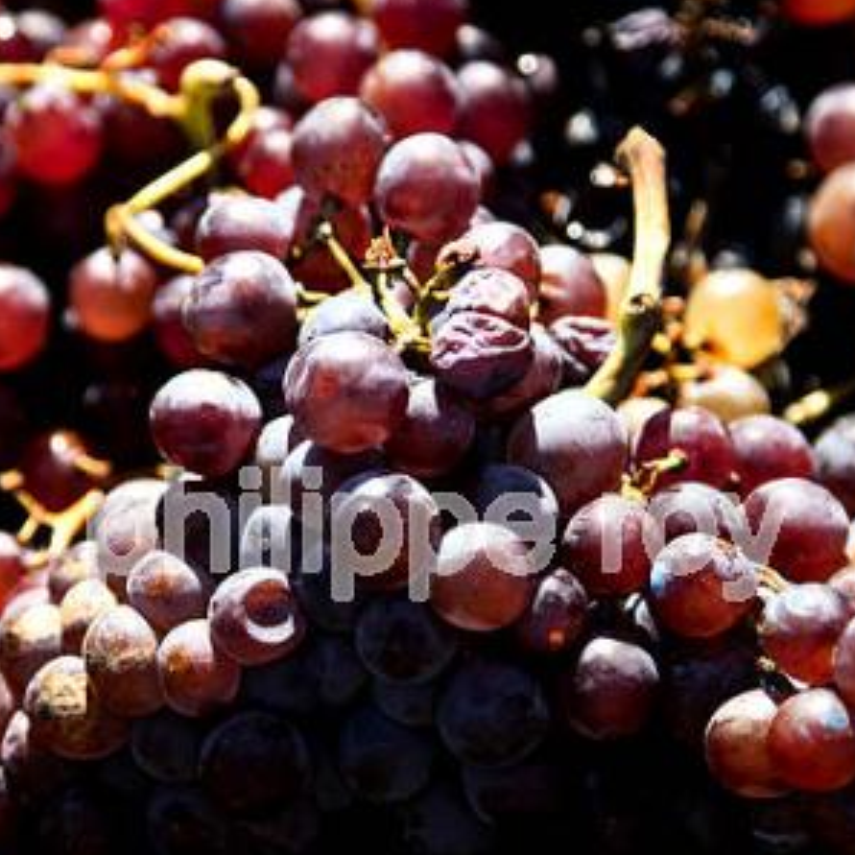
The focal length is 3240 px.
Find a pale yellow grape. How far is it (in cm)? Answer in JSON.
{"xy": [735, 318], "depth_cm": 41.3}
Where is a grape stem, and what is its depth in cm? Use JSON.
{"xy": [643, 269], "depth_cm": 38.2}
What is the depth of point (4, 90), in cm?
42.5
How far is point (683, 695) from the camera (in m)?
0.37
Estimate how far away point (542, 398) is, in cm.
37.1
